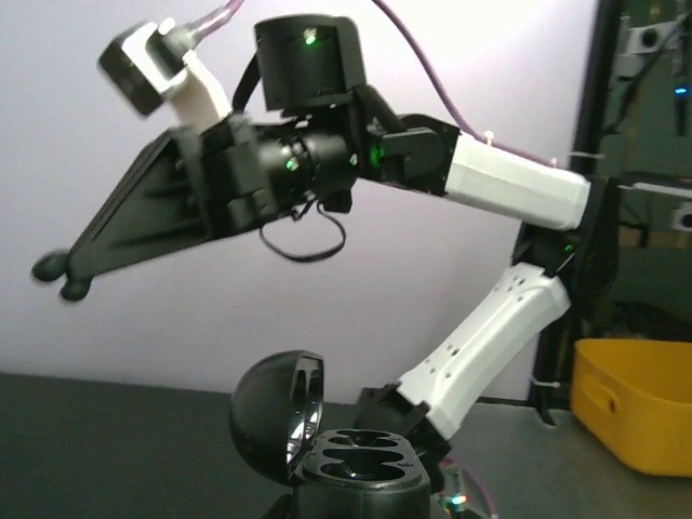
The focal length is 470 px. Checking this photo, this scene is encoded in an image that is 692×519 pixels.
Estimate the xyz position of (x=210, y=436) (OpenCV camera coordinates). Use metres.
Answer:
(-0.183, 0.239, 0.637)

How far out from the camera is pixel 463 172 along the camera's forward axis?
0.386m

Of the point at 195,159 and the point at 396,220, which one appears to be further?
the point at 396,220

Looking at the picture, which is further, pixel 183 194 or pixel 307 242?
pixel 307 242

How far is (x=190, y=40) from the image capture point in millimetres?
277

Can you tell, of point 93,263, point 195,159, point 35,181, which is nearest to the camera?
point 93,263

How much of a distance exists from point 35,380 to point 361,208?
0.586 m

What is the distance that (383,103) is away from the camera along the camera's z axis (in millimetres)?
346

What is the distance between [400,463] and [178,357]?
30.10 inches

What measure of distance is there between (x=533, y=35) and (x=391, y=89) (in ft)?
0.717

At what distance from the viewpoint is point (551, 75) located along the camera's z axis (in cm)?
68.6

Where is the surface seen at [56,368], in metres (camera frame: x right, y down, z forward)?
(-0.494, 0.186, 0.807)

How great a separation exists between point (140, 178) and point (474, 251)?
584 millimetres

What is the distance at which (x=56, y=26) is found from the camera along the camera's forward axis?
700 millimetres

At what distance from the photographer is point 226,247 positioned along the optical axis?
2.483 ft

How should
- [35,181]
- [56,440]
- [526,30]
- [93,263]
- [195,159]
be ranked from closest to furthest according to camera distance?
[93,263] → [195,159] → [56,440] → [526,30] → [35,181]

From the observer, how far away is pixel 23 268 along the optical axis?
0.775 metres

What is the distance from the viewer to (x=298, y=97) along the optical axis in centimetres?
31.8

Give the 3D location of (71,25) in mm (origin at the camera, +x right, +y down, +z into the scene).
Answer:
(-404, -345, 699)

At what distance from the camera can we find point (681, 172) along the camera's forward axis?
241.8cm

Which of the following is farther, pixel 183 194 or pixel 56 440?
pixel 56 440

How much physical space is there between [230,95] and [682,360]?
2.834ft

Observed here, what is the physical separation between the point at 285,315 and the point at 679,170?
253.9cm
